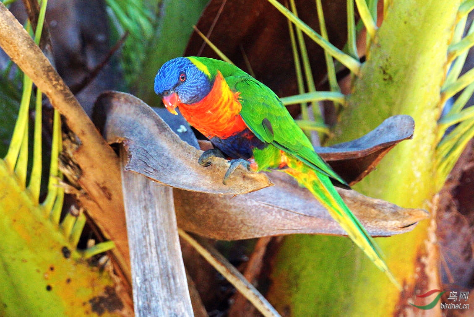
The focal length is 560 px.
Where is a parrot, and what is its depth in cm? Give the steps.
Pixel: (254, 134)
Edges: (169, 60), (398, 284)
Apparent span = sqrt((398 - 169)^2 + (284 - 60)^2) = 320 px
True span: about 26.5 cm
Depth = focal length * true span / apparent span = 560 * 26.5 / 320 = 46.4 cm
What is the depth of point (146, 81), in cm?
61.1
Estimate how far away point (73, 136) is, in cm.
44.8
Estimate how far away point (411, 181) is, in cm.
51.2
